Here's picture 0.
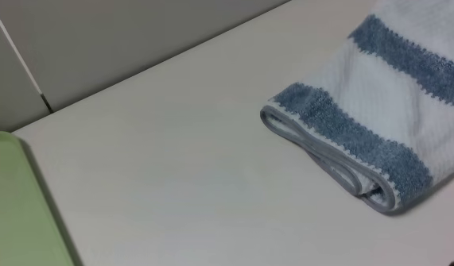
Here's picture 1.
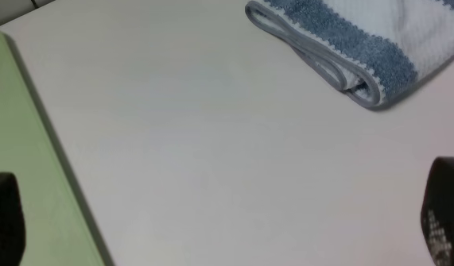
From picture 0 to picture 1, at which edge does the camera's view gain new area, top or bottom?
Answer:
Bottom
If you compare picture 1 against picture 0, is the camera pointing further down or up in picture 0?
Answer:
Up
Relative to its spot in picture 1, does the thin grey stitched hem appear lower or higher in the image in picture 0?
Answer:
Lower
